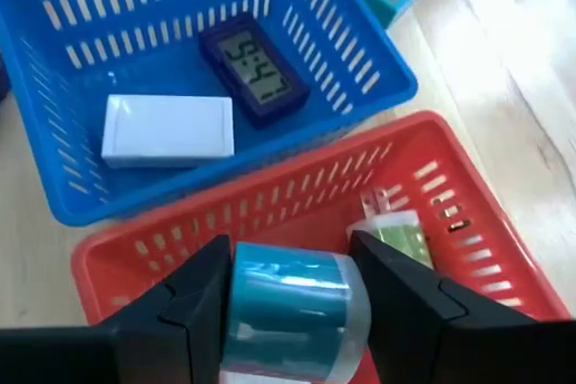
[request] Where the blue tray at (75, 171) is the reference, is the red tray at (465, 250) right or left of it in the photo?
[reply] right
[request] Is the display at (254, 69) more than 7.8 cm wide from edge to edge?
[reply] no
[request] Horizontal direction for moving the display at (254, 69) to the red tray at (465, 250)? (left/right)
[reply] right
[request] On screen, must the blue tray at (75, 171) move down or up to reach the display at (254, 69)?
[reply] up
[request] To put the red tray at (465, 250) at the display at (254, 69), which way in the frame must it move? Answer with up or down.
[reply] up
